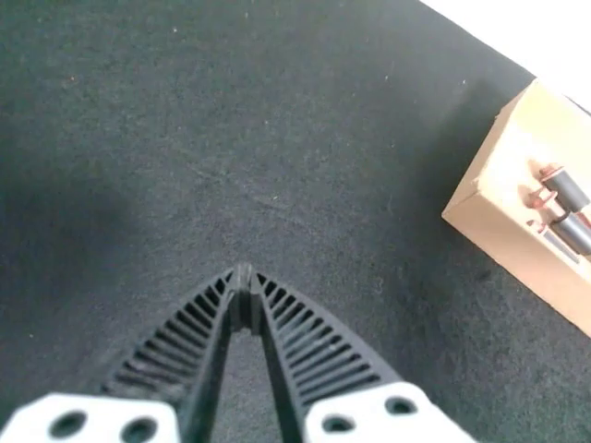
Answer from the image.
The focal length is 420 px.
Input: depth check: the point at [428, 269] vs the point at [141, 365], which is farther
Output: the point at [428, 269]
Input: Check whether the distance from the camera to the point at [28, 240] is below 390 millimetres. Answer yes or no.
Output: yes
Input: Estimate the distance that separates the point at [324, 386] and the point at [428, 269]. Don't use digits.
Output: one hundred ninety-six millimetres
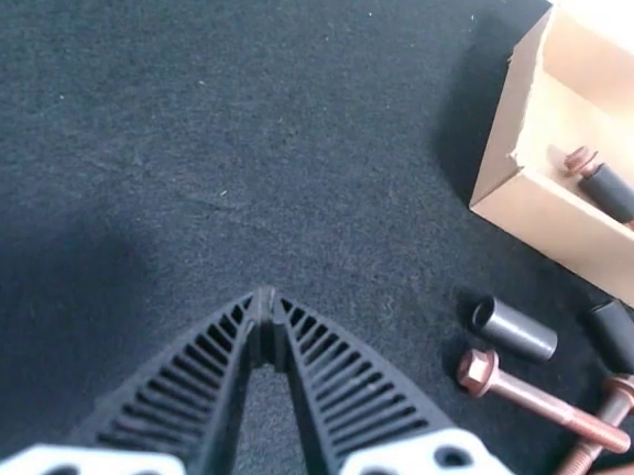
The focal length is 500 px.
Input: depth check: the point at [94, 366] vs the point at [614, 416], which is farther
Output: the point at [614, 416]
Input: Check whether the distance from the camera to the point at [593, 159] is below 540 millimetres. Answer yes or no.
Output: yes
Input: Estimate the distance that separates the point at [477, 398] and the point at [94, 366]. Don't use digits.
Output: one hundred forty-two millimetres
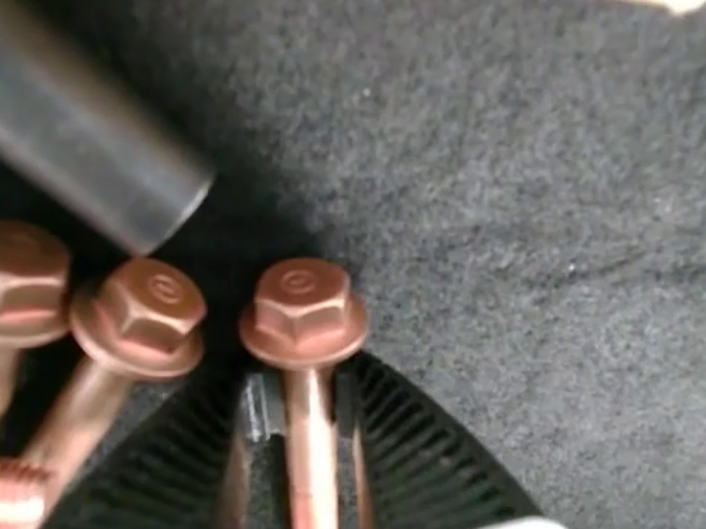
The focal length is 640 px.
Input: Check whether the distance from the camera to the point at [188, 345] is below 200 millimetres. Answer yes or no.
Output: yes
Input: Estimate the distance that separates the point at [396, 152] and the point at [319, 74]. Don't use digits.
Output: twenty millimetres
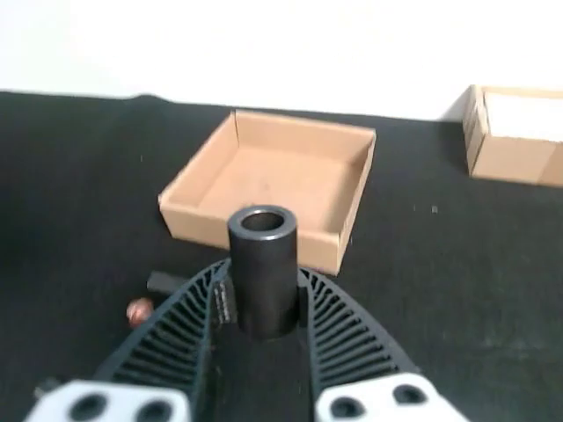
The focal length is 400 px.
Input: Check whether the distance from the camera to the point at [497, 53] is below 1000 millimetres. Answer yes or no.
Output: yes
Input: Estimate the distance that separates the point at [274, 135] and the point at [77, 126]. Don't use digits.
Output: two hundred eighty-five millimetres
